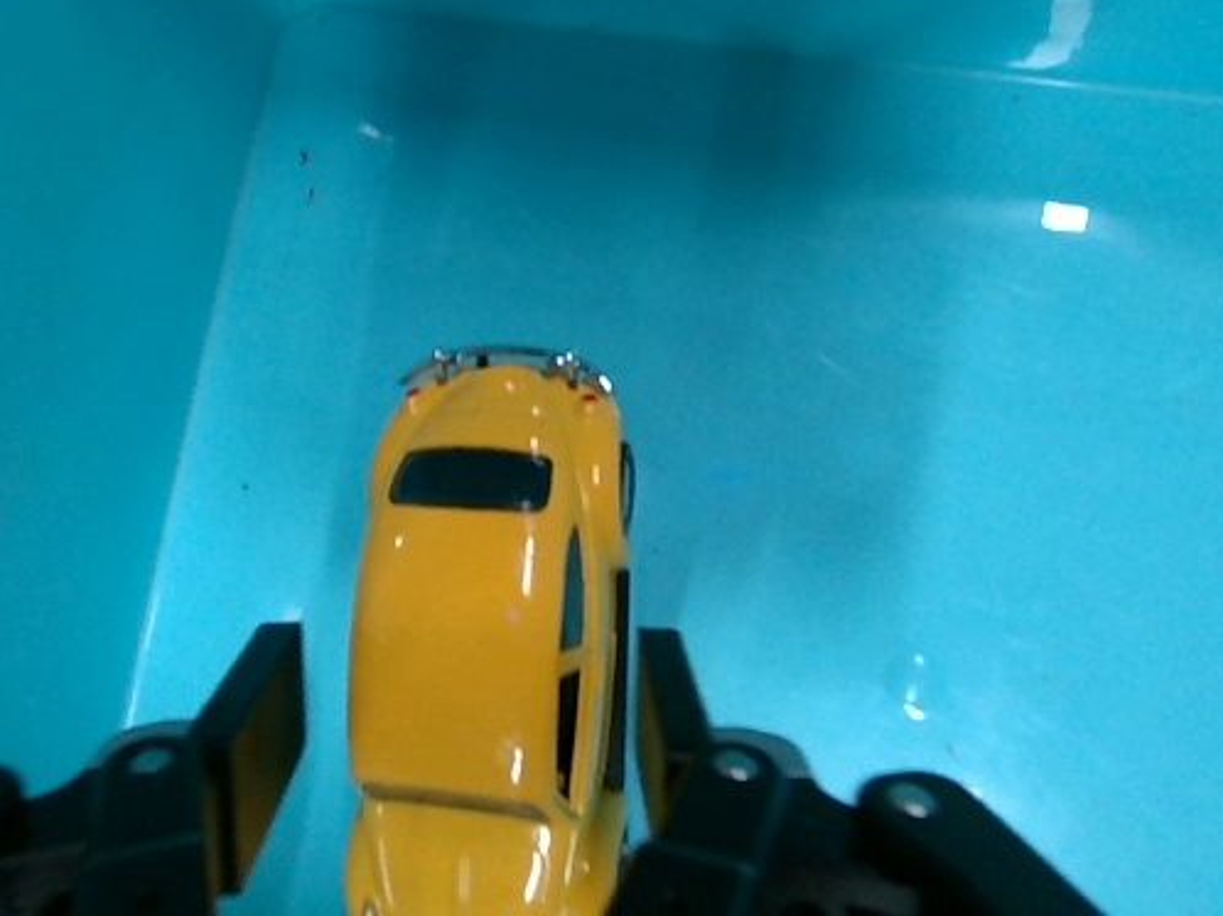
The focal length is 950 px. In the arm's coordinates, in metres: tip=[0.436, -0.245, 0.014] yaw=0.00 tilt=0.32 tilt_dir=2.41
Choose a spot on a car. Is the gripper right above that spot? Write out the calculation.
Car: at (480, 622)
Spot straight below the gripper: (473, 676)
Gap right in the image ~ 0.009 m
Gap up in the image ~ 0.015 m
Image right, in the arm's axes = (cos(yaw), sin(yaw)) = (cos(0.00), sin(0.00)) = (1.000, 0.000)
Image up, in the arm's axes = (-sin(yaw), cos(yaw)) = (0.000, 1.000)
Move = gap right * image right + gap up * image up = 0.009 * (1.000, 0.000) + 0.015 * (0.000, 1.000) = (0.009, 0.015) m
Goal = tip + move = (0.436, -0.245) + (0.009, 0.015) = (0.445, -0.230) m
Length of the move = sqrt(0.009**2 + 0.015**2) = 0.017 m
Lined up (within 0.02 m)? 0.017 < 0.02, so yes
